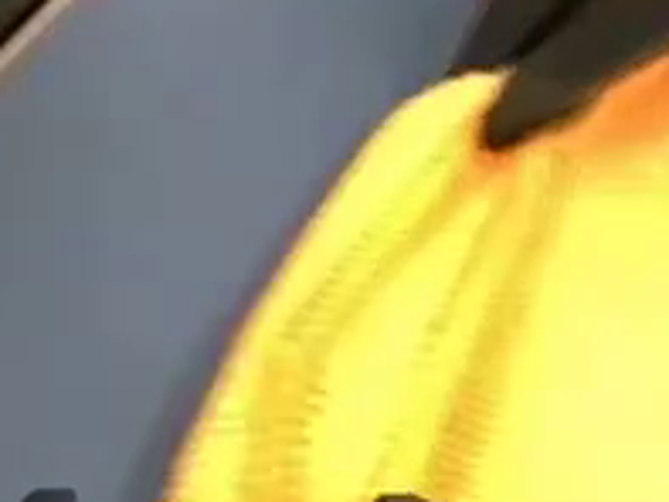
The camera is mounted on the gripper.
Tell me how far into the scene the surface at x=310, y=279 sits, measured from the camera. Measure in cm. Roughly is fine. Just the number. 14
Please report the distance between the lens and the surface at x=667, y=303. Measure in cm. Roughly is fine. Just the number. 16
Identify the one closer to the camera: the surface at x=45, y=368 or the surface at x=657, y=133. surface at x=45, y=368
camera to the surface at x=266, y=286 distance pls
Measure in cm. Roughly is fine. Just the number. 15
If I drew a straight line from the surface at x=310, y=279 to the surface at x=45, y=368, how long would it be? Measure in cm. Roughly is fine. Just the number. 3
